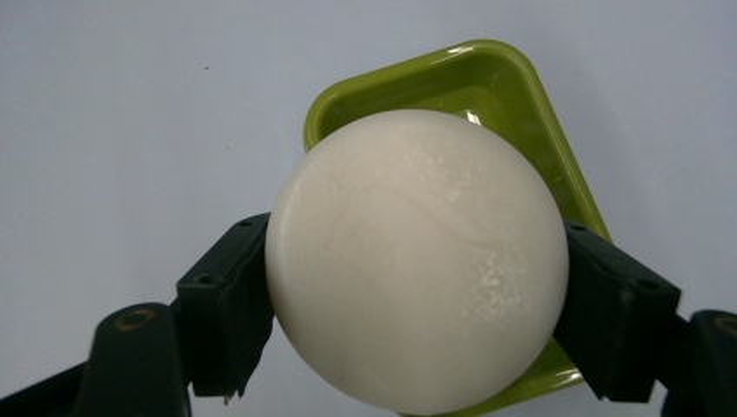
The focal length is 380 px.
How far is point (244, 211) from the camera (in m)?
0.18
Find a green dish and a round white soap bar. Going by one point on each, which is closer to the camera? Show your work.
Green dish: pixel (475, 82), depth ~ 15.9 cm
Round white soap bar: pixel (418, 252), depth ~ 7.0 cm
Compare the depths: 7.0 < 15.9
Answer: round white soap bar
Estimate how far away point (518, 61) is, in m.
0.14
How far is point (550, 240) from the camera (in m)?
0.07
